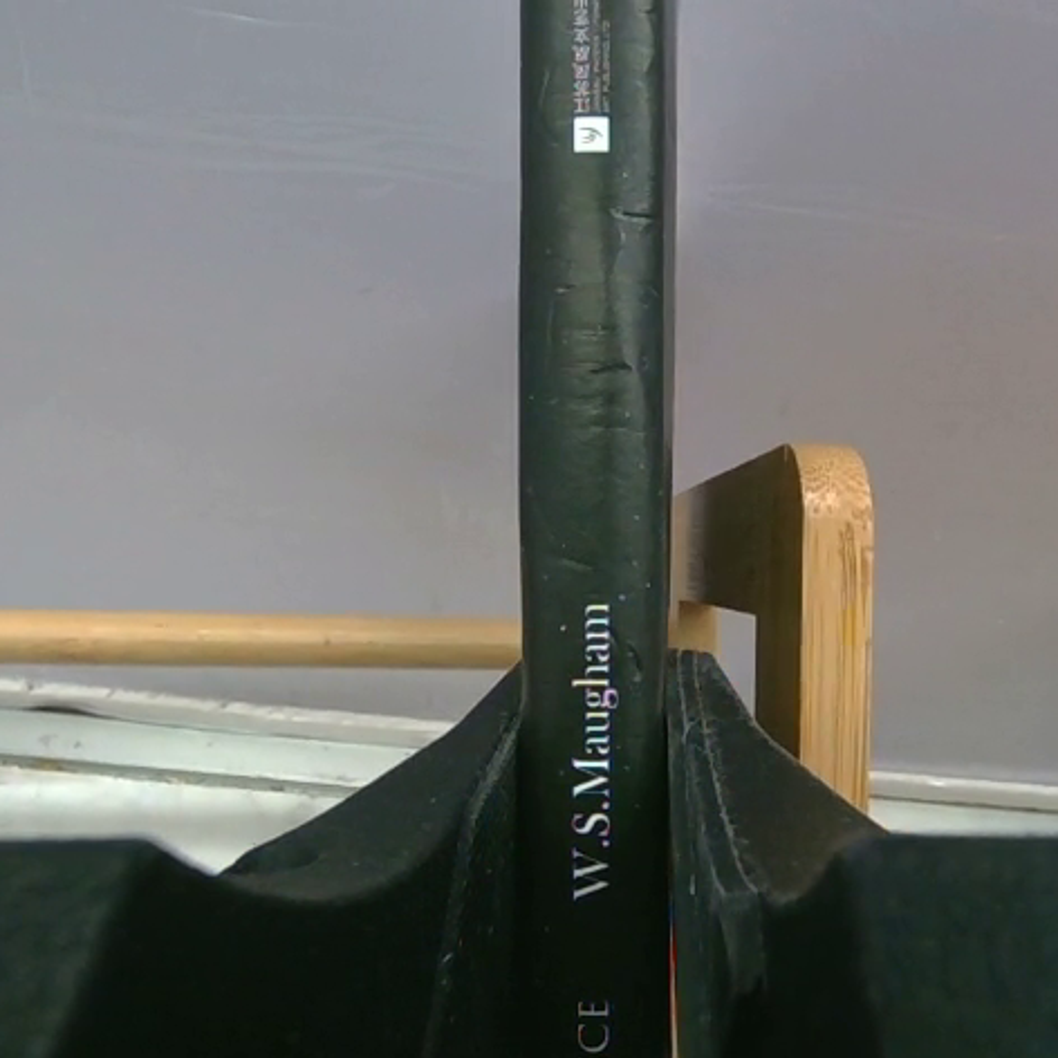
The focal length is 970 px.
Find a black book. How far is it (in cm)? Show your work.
Position in the image: (592, 229)
Opposite edges: (521, 537), (669, 538)
Span in the image = √((669 - 521)² + (538 - 537)²) = 148 px
True span ≈ 1.7 cm
Depth = focal length × true span / span in the image = 970 × 1.7 / 148 = 11.1 cm
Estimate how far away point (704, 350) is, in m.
0.275
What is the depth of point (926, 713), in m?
0.387
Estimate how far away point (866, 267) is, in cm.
25.6
